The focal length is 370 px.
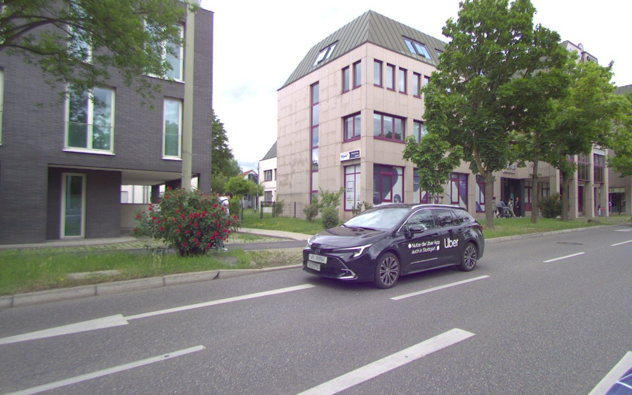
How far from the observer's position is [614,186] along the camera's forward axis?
45.0 metres

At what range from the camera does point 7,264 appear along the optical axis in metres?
7.26

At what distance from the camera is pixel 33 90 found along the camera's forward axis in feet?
46.8

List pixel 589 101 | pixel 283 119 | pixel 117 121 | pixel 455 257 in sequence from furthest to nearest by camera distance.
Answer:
1. pixel 283 119
2. pixel 589 101
3. pixel 117 121
4. pixel 455 257

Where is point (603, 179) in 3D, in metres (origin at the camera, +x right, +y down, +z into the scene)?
(28.69, -1.68, 36.38)

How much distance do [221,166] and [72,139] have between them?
4438 centimetres

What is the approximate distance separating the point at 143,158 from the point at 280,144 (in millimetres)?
17460

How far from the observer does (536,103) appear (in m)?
16.2

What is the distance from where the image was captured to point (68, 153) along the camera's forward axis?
1481cm

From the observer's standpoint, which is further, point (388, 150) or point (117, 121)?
point (388, 150)

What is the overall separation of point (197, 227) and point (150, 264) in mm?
1316

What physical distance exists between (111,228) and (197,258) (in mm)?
11237

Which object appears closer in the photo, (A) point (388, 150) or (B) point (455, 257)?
(B) point (455, 257)

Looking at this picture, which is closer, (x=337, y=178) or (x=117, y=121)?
(x=117, y=121)

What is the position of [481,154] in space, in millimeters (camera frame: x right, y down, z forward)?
(8133, -2042, 18159)

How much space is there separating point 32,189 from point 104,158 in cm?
261

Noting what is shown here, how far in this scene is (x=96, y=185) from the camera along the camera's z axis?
16551 millimetres

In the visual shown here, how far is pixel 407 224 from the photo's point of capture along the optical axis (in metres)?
7.05

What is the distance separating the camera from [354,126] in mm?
24916

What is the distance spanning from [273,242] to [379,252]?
8.26 m

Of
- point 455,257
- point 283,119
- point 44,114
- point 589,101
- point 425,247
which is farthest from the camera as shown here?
point 283,119

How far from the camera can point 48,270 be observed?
6422mm

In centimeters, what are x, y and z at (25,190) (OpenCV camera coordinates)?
(-1062, -23, 1404)
